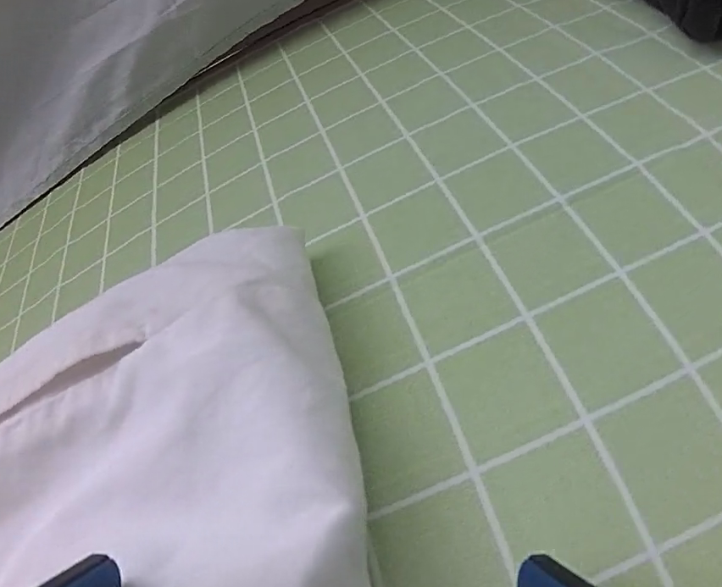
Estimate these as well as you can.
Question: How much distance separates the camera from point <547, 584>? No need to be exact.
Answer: 11 cm or so.

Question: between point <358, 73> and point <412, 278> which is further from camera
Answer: Point <358, 73> sits farther back.

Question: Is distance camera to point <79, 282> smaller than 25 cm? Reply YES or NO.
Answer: NO

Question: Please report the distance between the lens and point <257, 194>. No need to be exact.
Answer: About 34 cm from the camera.

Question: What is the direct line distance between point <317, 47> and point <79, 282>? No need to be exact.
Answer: Roughly 24 cm in a straight line.

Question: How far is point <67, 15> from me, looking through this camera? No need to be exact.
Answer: 43 cm from the camera.

